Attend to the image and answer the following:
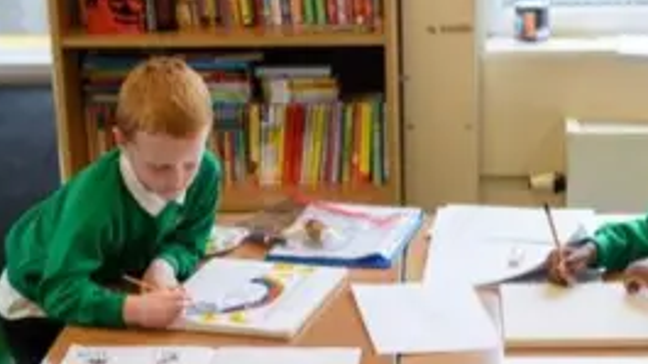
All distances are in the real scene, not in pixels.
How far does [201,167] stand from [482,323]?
670mm

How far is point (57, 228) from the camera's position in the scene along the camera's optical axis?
2.60 meters

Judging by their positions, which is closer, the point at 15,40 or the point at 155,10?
the point at 155,10

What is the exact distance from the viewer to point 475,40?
383cm

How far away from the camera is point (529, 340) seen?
234 cm

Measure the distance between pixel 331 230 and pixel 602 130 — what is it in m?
1.16

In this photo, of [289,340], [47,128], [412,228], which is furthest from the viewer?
[47,128]

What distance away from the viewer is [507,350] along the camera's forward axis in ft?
7.63

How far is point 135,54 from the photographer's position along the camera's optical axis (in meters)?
3.86

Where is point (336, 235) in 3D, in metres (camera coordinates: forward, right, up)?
(2.87, 0.02, -0.10)

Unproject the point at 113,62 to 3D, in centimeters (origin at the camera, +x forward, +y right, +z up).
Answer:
(387, -51, 29)

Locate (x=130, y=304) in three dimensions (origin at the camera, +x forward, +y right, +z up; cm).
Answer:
(244, -30, -19)

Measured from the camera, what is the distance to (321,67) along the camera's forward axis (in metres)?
3.87

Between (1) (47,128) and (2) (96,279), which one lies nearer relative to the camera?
(2) (96,279)

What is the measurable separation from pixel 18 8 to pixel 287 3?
155 inches

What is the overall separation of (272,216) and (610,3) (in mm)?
1468

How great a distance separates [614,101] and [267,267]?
4.98 feet

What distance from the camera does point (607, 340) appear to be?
2.32m

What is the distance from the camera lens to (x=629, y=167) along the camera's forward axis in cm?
380

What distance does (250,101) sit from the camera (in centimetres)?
384

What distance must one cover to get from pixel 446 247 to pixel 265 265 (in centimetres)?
33

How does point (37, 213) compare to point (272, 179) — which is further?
point (272, 179)

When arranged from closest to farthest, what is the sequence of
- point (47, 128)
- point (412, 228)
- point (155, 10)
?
point (412, 228) < point (155, 10) < point (47, 128)
